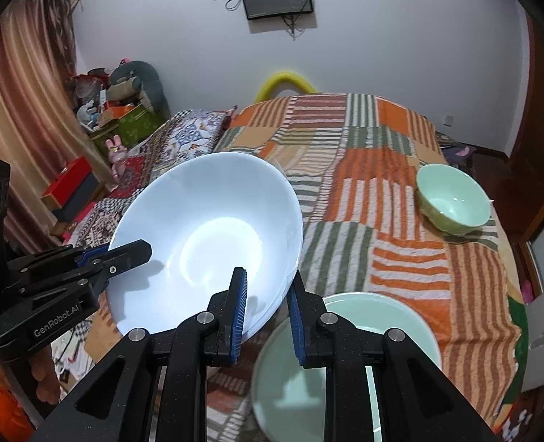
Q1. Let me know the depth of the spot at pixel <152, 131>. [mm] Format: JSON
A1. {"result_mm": 1384}

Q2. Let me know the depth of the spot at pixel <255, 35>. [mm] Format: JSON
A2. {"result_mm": 1044}

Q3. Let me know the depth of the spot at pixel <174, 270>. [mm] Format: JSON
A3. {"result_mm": 160}

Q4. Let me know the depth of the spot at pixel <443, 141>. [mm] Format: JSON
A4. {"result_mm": 1055}

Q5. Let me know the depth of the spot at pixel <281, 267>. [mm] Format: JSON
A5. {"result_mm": 127}

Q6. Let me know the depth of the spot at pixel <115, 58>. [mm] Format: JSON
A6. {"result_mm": 1102}

